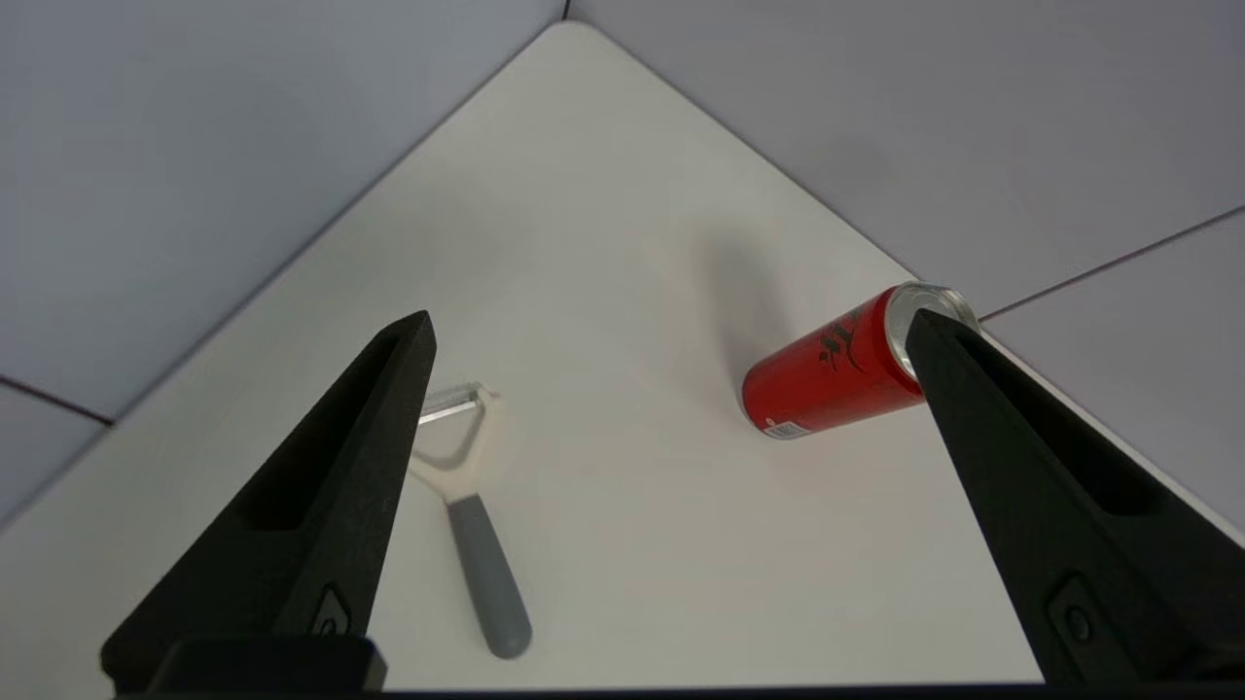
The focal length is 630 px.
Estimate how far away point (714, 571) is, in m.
0.38
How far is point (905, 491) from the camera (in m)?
0.44
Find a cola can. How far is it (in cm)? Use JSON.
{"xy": [847, 365], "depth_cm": 31.1}
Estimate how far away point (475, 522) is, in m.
0.33
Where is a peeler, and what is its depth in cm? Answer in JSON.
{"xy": [467, 506], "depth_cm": 33.7}
